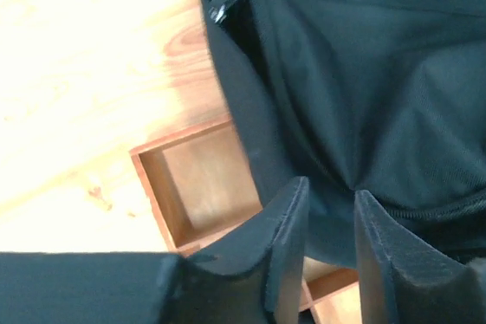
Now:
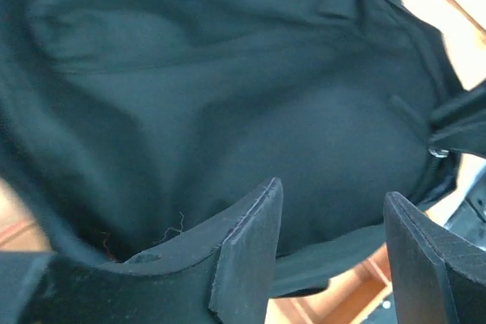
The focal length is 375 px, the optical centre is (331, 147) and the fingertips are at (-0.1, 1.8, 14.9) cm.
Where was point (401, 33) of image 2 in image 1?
out of view
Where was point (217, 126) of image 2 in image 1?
[400, 69]
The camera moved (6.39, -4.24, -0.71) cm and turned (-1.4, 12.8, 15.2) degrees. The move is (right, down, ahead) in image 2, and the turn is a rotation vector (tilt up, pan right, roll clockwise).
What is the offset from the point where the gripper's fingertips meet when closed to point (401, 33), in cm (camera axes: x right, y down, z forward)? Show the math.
In image 1: out of view, so can't triangulate
Estimated depth ≈ 31.4 cm
Right of the camera = (x - centre x) * depth / focal length = (401 - 331) * 31.4 / 375 = 5.9 cm
Down from the camera = (y - centre y) * depth / focal length = (33 - 147) * 31.4 / 375 = -9.5 cm
Offset = (right, down, depth) - fingertips = (5.9, -9.5, 31.4) - (-0.1, 1.8, 14.9) = (6.0, -11.3, 16.5) cm
Is that point where the fingertips would close? no
